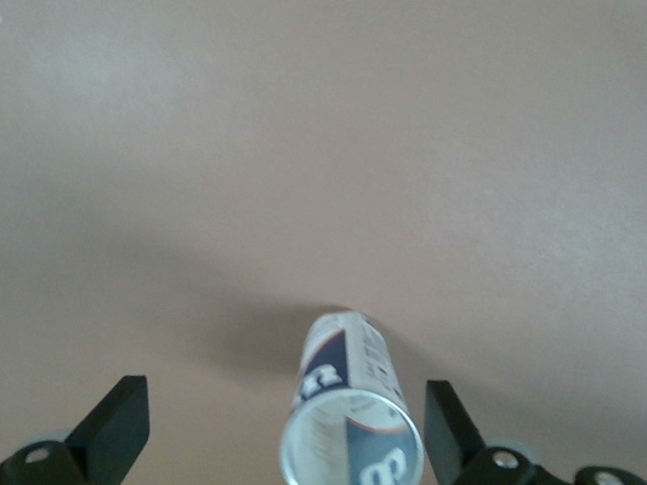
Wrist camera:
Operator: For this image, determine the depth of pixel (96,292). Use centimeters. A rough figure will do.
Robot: 46 cm
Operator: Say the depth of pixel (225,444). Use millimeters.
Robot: 473 mm
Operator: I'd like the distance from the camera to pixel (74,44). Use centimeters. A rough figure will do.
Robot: 44 cm
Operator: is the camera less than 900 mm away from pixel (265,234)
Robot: Yep
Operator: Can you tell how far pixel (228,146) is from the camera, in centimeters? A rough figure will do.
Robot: 45 cm
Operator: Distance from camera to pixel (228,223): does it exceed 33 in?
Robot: Nope
